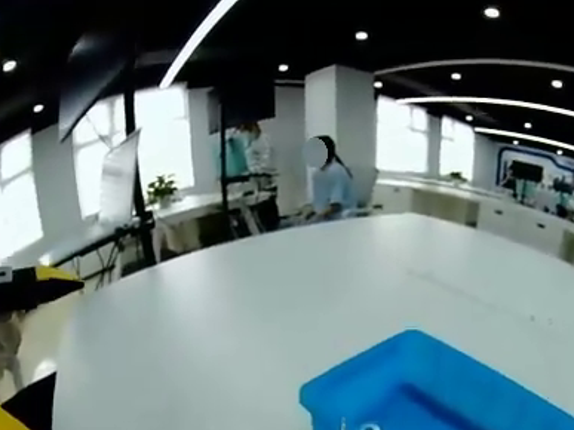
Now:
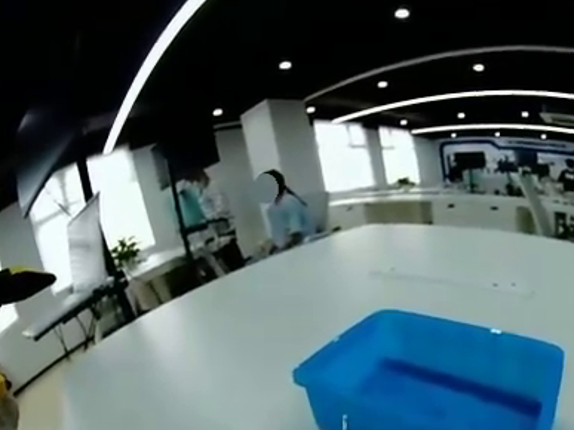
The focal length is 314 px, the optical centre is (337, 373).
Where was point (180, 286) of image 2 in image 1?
[210, 236]
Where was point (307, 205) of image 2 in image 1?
[354, 178]
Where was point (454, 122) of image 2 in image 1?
[519, 130]
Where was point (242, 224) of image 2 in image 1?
[285, 183]
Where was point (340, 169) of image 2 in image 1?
[395, 149]
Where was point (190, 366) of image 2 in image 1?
[197, 336]
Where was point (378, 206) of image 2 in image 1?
[425, 195]
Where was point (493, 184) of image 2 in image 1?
[544, 200]
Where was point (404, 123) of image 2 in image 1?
[469, 119]
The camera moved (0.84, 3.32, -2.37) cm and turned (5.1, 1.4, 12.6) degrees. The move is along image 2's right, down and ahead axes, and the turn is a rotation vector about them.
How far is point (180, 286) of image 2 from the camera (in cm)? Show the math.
Same point in image 1: (210, 236)
Lens distortion: too large to triangulate
Depth by eye ≈ 243.5 cm
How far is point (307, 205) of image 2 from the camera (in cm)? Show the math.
Same point in image 1: (354, 178)
Lens distortion: too large to triangulate
Depth by eye ≈ 209.7 cm
